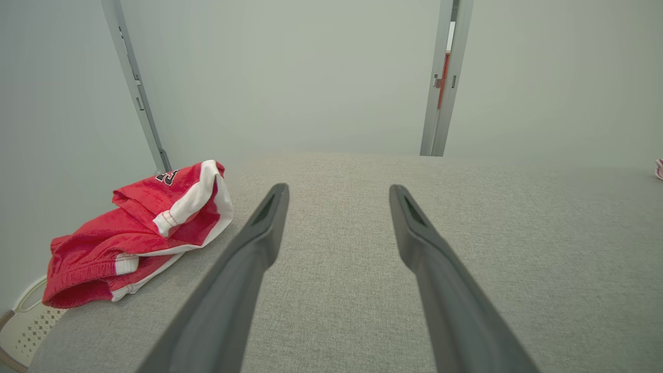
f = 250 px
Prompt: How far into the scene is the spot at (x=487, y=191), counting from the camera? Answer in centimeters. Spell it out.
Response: Thirty-nine centimetres.

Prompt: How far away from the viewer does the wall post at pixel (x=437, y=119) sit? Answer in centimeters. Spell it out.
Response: Eighty centimetres.

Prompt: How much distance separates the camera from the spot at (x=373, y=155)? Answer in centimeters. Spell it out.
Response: Fifty-three centimetres.

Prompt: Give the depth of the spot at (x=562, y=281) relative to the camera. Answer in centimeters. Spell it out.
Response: Twenty-four centimetres.

